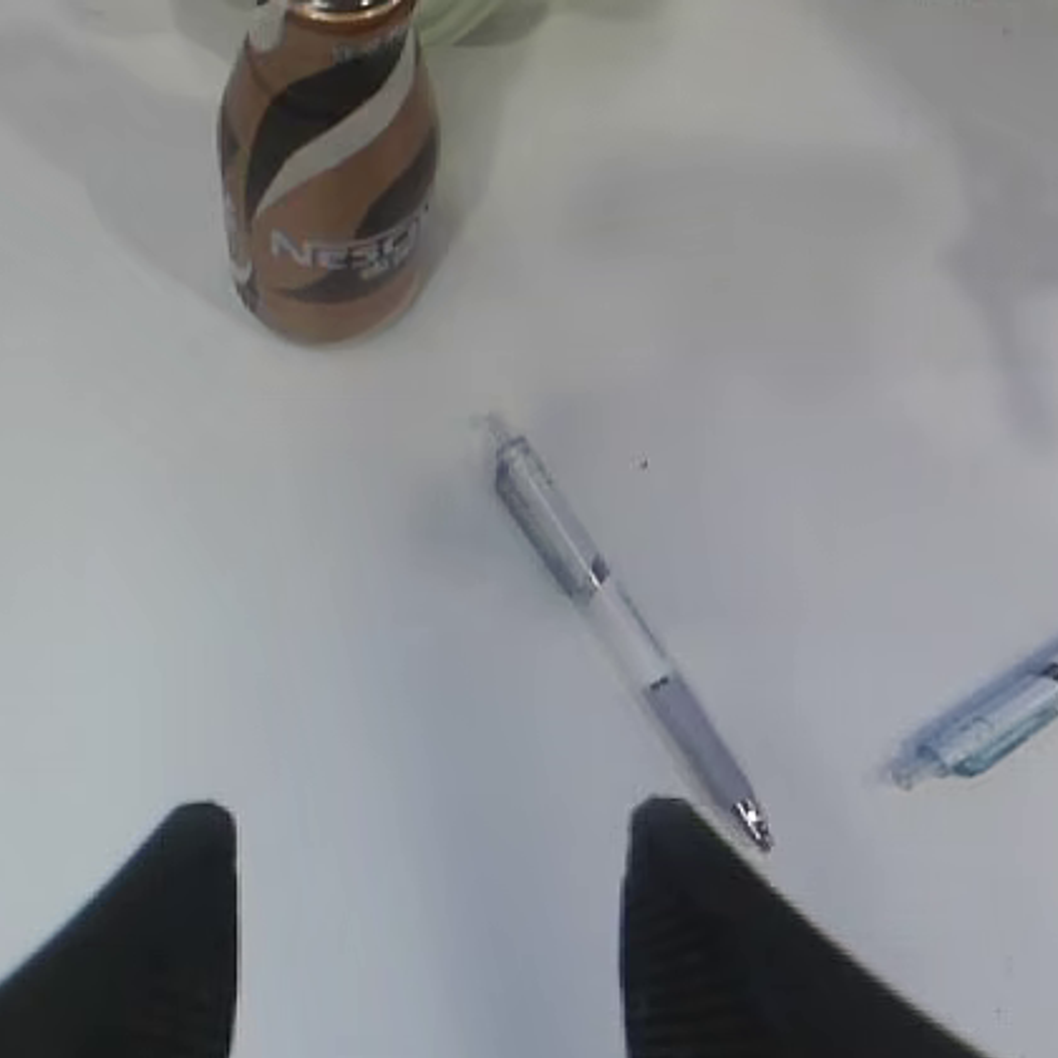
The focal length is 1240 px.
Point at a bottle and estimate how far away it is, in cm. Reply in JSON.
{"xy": [326, 119], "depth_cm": 27.9}
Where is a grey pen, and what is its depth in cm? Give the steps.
Pixel: (527, 492)
Edges: (486, 428), (767, 849)
Apparent span = sqrt((767 - 486)**2 + (849 - 428)**2) = 506 px
True span ~ 14.7 cm
Distance = focal length * true span / apparent span = 1240 * 14.7 / 506 = 36.0 cm
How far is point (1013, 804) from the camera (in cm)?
36.1
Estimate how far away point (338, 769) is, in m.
0.347
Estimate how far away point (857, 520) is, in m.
0.381
